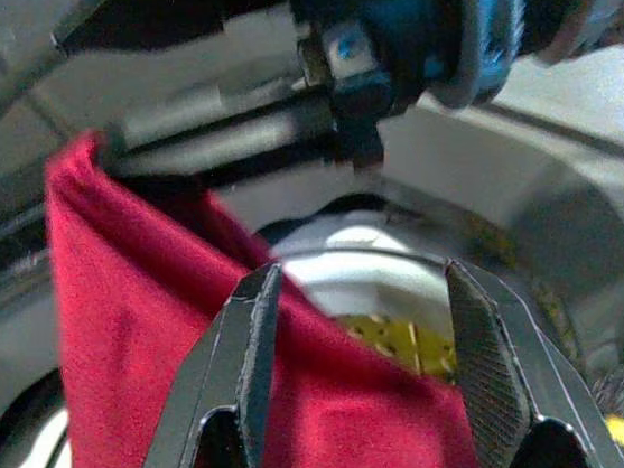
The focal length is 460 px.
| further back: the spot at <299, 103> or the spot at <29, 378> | The spot at <29, 378> |
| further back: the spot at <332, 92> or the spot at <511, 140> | The spot at <511, 140> |
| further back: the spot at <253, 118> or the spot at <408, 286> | The spot at <408, 286> |
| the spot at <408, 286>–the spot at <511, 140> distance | 17 centimeters |
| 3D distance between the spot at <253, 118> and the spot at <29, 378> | 30 centimeters |
